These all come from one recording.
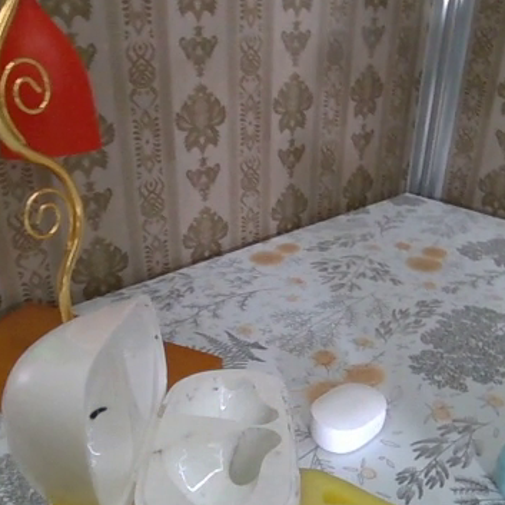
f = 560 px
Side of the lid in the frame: left.
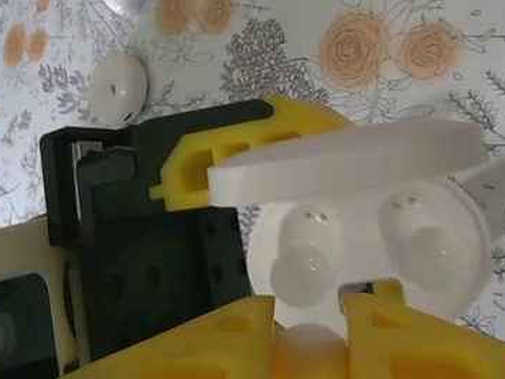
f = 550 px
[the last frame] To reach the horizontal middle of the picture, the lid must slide left.
